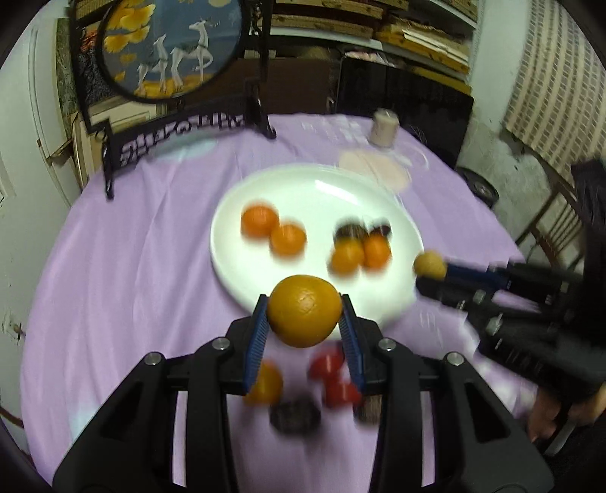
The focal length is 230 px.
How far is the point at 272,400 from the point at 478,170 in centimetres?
178.3

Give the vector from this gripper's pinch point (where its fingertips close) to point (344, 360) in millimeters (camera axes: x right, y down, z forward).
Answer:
(36, 69, 51)

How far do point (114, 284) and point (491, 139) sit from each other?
1871 mm

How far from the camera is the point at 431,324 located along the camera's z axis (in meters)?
0.23

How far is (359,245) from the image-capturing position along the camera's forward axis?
247mm

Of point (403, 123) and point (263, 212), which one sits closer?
point (263, 212)

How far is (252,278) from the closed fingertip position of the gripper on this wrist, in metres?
0.12

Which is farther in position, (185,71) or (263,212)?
(185,71)

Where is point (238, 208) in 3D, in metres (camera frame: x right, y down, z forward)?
(-0.082, -0.042, 0.288)

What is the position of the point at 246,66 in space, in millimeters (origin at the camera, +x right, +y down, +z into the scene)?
(-264, -824, 850)

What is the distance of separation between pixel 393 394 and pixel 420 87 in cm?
141.9

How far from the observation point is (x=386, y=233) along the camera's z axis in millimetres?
281

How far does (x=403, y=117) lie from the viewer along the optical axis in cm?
109.2

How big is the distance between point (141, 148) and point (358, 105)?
3.413 ft

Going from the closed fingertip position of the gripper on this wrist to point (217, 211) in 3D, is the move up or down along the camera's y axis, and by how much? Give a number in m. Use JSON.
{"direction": "up", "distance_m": 0.070}

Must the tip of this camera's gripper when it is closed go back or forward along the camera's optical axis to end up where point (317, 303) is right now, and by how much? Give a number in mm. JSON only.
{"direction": "back", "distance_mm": 29}

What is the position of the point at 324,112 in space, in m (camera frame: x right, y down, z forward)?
(0.115, -0.685, 1.104)

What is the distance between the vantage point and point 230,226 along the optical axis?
270 millimetres

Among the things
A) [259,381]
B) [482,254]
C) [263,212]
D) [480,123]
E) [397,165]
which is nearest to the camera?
[259,381]

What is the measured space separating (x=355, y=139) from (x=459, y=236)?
1.139 feet

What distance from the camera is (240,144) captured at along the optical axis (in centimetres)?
46.5

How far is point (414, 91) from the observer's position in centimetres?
97.9

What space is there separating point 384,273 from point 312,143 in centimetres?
35.1

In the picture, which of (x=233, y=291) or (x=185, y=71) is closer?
(x=233, y=291)

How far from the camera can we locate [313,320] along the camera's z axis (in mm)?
99

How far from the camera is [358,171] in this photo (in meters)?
0.42

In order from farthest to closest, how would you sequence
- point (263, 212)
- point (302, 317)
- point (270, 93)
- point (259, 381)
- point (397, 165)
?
point (270, 93)
point (397, 165)
point (263, 212)
point (259, 381)
point (302, 317)
